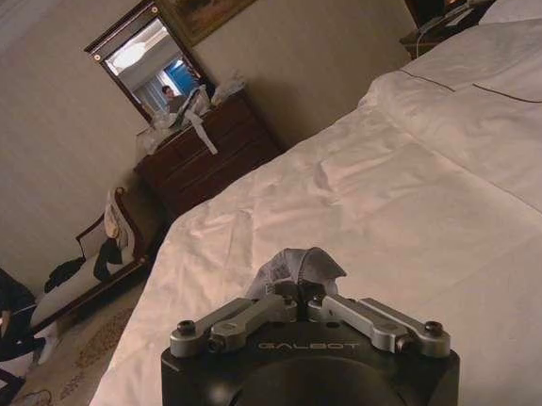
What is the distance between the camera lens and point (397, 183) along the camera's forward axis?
85.4cm

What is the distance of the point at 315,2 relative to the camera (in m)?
3.237

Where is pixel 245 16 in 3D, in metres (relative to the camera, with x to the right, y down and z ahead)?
(-0.224, -1.651, 3.259)

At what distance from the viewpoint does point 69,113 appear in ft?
11.551

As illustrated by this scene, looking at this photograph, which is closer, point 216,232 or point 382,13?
point 216,232

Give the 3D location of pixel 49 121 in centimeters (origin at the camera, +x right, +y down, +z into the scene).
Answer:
(-211.6, -77.5, 354.6)

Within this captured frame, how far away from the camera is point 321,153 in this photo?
1.419 metres

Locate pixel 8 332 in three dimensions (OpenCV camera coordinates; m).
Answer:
(-2.399, 1.185, 3.390)

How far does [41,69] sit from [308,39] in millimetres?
2438

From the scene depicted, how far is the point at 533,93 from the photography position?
2.341 feet

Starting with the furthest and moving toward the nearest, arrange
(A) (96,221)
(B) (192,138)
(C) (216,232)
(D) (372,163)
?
(A) (96,221) → (B) (192,138) → (C) (216,232) → (D) (372,163)

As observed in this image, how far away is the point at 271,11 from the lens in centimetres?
325.4

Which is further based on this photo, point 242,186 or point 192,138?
point 192,138

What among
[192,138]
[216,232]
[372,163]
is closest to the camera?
[372,163]

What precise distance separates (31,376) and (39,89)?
2.614 m

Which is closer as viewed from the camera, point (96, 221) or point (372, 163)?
point (372, 163)

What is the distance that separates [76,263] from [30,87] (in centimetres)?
183.0

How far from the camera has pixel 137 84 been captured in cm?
338.8

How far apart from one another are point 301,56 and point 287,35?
22.0 cm

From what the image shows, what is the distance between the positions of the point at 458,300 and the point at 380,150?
0.647 metres

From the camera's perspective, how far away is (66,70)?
11.085 feet

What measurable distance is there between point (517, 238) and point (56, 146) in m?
4.019

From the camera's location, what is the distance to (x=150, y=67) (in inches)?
131.58
